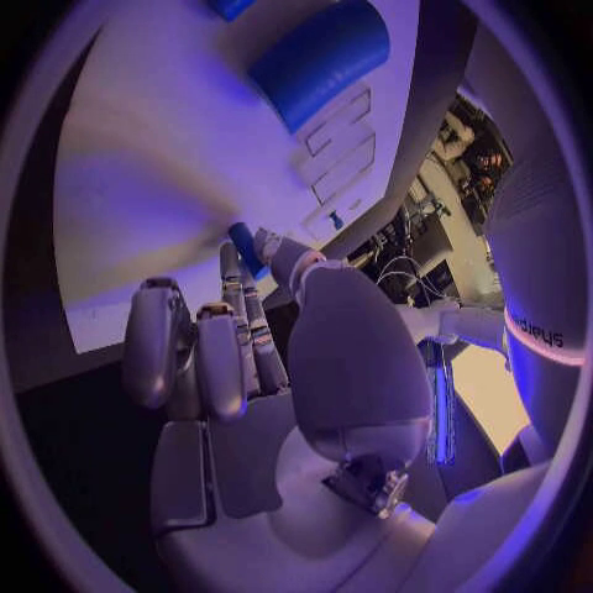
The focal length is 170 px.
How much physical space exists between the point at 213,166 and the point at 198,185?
0.014 meters

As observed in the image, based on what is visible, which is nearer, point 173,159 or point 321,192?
point 173,159

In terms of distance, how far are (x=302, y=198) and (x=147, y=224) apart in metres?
0.139

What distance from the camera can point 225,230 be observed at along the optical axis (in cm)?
13.3

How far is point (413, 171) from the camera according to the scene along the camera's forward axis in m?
0.270

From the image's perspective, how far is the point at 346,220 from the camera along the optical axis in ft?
0.961

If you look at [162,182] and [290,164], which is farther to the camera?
[290,164]

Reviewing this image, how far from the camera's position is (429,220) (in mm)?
1145

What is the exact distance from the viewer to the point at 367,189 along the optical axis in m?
0.225

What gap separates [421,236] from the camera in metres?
1.204

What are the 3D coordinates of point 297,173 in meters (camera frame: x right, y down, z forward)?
(0.004, -0.083, 0.127)

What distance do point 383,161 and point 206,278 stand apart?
0.849 ft

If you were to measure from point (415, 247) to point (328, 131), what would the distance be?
63.67 inches

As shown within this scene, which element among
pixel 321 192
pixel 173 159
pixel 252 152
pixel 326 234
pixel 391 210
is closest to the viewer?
pixel 173 159

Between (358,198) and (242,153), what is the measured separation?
20.5cm

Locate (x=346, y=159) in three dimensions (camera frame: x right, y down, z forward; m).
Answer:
(0.046, -0.093, 0.120)

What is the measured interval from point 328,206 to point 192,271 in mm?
171

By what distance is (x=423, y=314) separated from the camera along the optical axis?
40.1 cm

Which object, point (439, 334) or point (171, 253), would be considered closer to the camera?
point (171, 253)

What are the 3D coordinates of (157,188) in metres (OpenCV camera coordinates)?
(-0.074, -0.047, 0.066)

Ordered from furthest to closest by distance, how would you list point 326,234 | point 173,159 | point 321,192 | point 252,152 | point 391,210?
point 391,210 > point 326,234 > point 321,192 > point 252,152 > point 173,159

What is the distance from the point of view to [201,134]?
6.1cm

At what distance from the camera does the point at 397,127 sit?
12.9 cm
